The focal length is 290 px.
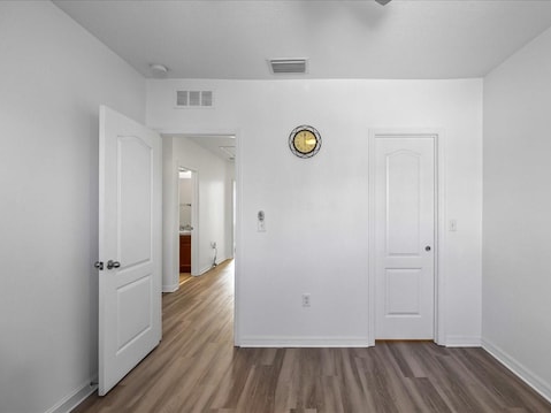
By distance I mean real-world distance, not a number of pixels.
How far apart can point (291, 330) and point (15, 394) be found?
190 centimetres

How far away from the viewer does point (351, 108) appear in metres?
2.77

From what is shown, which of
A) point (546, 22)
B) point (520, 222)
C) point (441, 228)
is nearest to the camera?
point (546, 22)

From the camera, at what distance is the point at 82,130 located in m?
2.24

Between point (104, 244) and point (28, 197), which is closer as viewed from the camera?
point (28, 197)

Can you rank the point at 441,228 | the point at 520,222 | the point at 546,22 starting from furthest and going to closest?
the point at 441,228
the point at 520,222
the point at 546,22

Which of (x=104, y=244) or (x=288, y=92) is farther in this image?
(x=288, y=92)

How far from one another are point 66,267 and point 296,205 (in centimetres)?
180

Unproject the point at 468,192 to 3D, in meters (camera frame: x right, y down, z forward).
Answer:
(1.91, -0.14, 2.60)

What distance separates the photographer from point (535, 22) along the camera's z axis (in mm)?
1760

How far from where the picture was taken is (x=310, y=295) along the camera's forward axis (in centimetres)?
280

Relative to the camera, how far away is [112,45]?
8.06 feet

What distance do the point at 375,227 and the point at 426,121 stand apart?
116 cm

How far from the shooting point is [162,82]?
3.02 metres

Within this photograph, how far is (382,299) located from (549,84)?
2220mm

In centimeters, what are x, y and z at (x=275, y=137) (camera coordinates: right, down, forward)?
(2, -68, 286)

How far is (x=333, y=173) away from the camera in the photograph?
278 cm

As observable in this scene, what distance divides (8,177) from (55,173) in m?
0.30

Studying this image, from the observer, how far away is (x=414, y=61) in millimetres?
2361

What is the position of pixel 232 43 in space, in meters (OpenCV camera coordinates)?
(-0.31, -1.27, 2.30)

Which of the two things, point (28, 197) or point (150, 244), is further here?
point (150, 244)

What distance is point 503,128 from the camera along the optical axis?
229 cm

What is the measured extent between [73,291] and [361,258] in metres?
2.29
